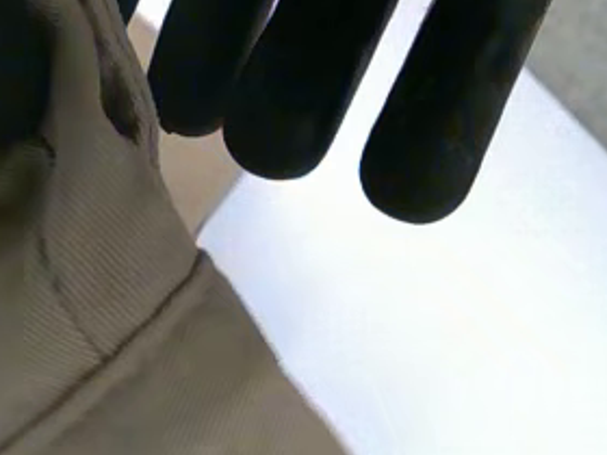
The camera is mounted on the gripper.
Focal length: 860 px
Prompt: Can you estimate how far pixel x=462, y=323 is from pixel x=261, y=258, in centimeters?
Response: About 10.6 centimeters

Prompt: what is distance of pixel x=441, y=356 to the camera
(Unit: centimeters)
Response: About 38.4 centimeters

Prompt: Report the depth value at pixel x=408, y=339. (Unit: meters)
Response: About 0.378 meters

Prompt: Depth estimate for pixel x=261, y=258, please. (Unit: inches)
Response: About 14.2 inches

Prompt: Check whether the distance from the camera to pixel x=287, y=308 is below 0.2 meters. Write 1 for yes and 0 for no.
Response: 0

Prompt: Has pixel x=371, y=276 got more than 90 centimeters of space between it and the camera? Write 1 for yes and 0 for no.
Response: 0

